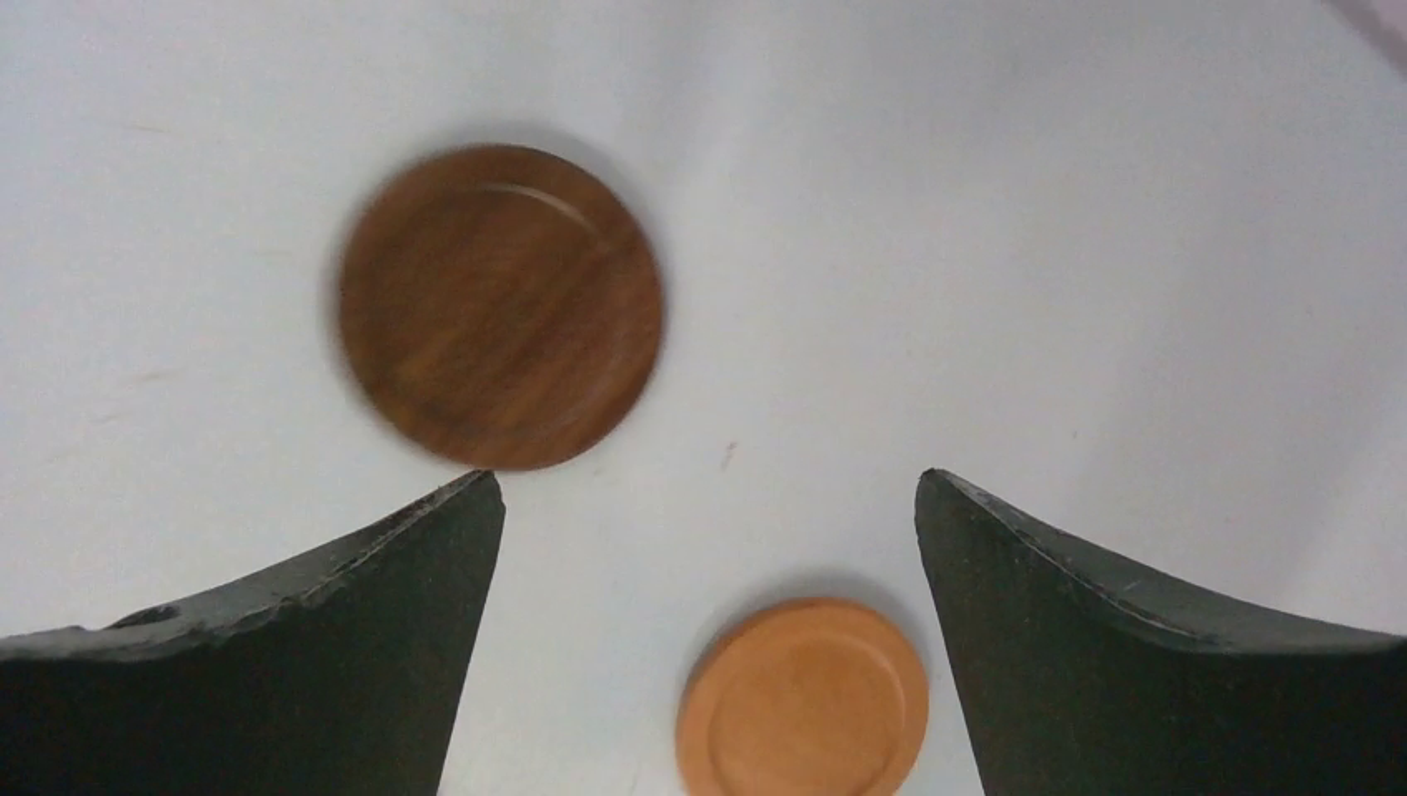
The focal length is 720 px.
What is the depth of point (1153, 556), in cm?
27.1
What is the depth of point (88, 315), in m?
0.177
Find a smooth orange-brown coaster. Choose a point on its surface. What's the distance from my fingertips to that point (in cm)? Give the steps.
Where the fingertips would meet: pixel (706, 483), depth: about 14.9 cm
Smooth orange-brown coaster: pixel (500, 310), depth: about 19.6 cm
Ahead = object depth - fingertip depth = 19.6 - 14.9 = 4.7 cm
Right of the fingertips: about -5.7 cm
Down from the fingertips: about -4.2 cm
Straight-line distance = sqrt(ahead^2 + right^2 + down^2) = sqrt(4.7^2 + (-5.7)^2 + (-4.2)^2) = 8.5 cm
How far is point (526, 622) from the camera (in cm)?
21.7
